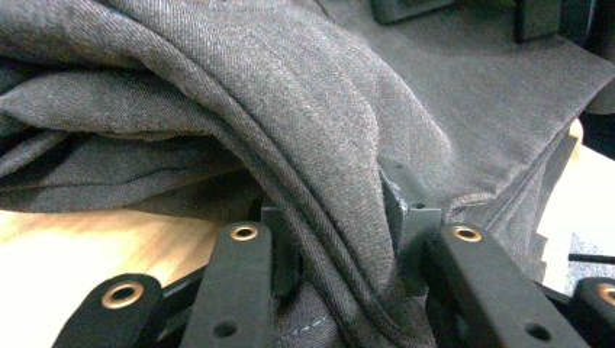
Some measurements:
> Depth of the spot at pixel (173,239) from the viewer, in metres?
Maybe 0.099 m.
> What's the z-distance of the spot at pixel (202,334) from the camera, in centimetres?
Approximately 4.7 cm.
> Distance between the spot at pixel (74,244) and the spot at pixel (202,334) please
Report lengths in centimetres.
Roughly 7.4 cm in a straight line.
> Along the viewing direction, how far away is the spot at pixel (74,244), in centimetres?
9.6 cm, roughly.
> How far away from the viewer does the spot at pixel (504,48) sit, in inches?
Around 5.9 in.
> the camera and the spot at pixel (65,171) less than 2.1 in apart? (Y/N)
N.
